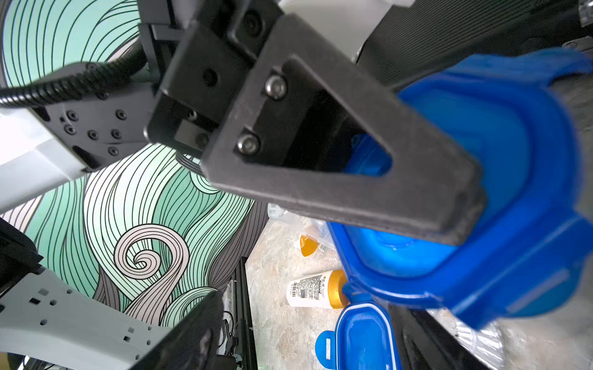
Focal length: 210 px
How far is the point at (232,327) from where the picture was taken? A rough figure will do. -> I'd estimate 19 in.
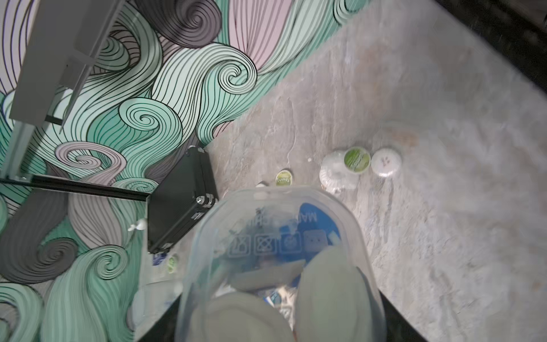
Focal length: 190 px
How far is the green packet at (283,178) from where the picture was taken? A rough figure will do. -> I'd estimate 17 in.
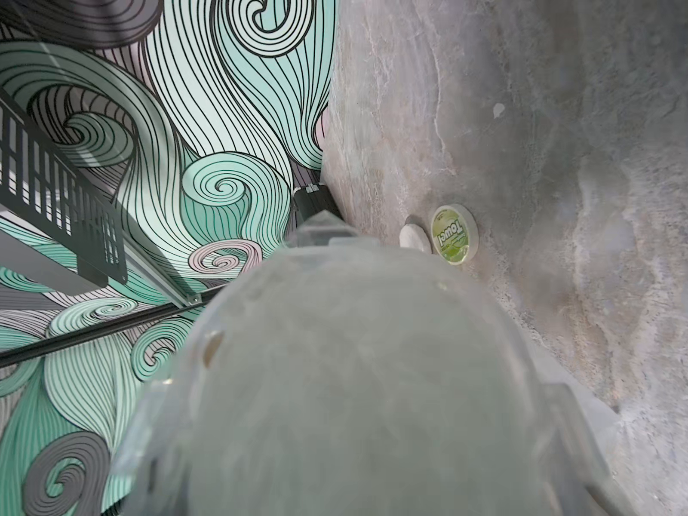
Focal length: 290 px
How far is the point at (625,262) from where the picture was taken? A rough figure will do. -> I'd estimate 5 in.
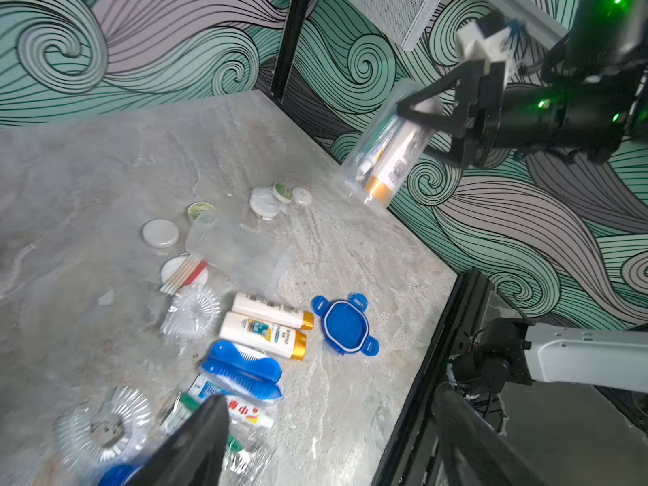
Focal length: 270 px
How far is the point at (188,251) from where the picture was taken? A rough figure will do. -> I'd estimate 17 in.
